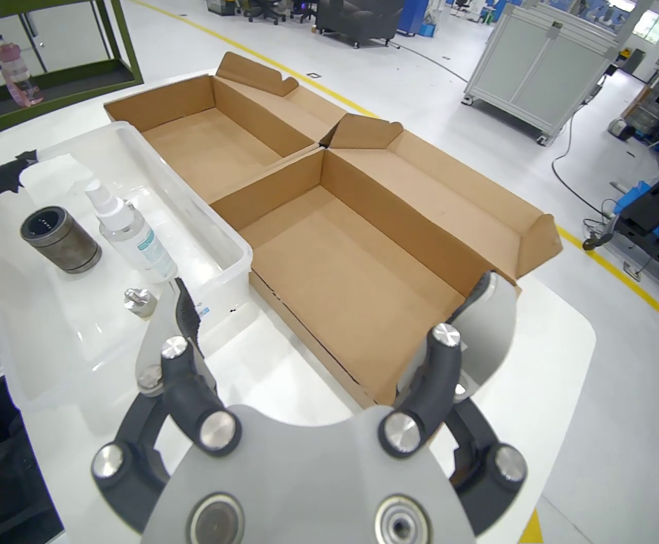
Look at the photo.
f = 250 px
**Taking 11 centimetres as the threshold, is the spray bottle located at (132, 232) beyond it from the camera? (Y/N)**
Y

**Taking 55 centimetres as the threshold, is the dark cylinder located at (58, 240) beyond it from the camera? (Y/N)**
N

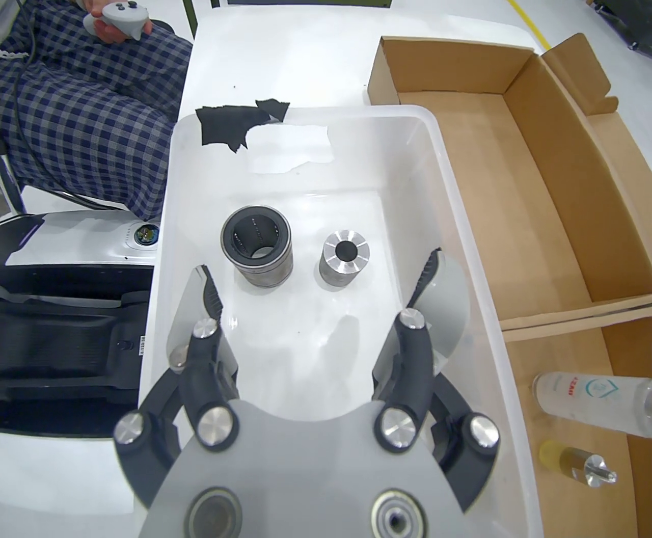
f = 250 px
**Taking 10 centimetres as the threshold, is pixel (528, 51) beyond it from the camera? (Y/N)**
Y

**Taking 26 centimetres as the threshold, is the silver metal collar located at (343, 257) beyond it from the camera? (Y/N)**
N

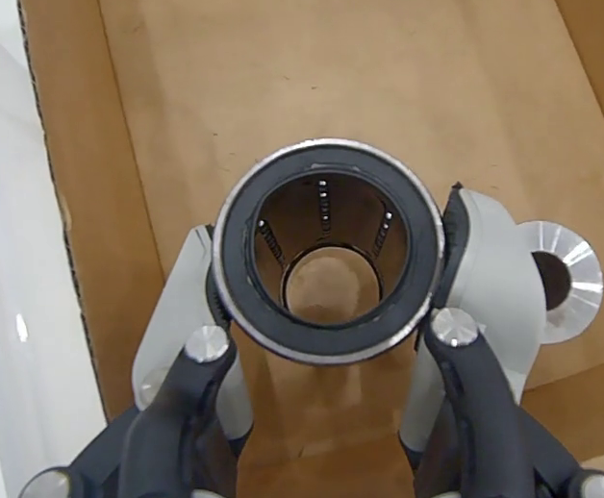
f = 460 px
**Taking 10 centimetres as the threshold, is pixel (149, 268) beyond it from the camera? (Y/N)**
Y

**Taking 5 centimetres as the threshold, is the silver metal bushing located at (568, 283) beyond it from the camera? (Y/N)**
Y

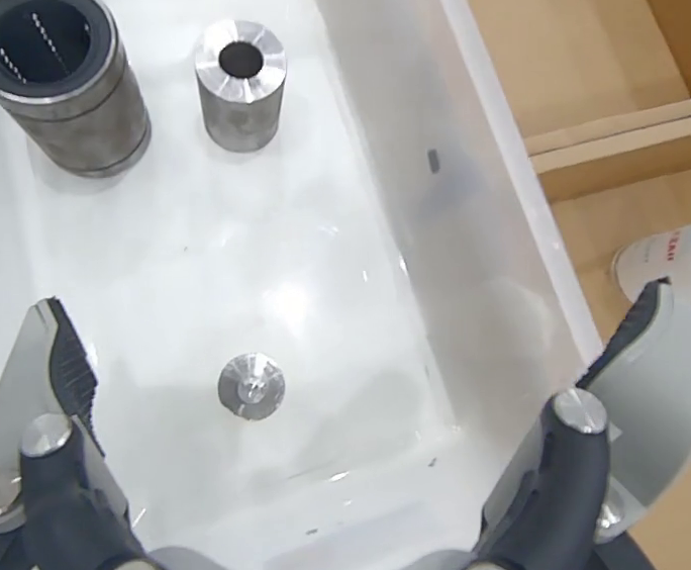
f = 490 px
**Taking 48 centimetres as the threshold, is the steel bushing located at (240, 96) beyond it from the camera? (Y/N)**
N

**Taking 39 centimetres as the threshold, is pixel (393, 4) beyond it from the camera? (Y/N)**
N

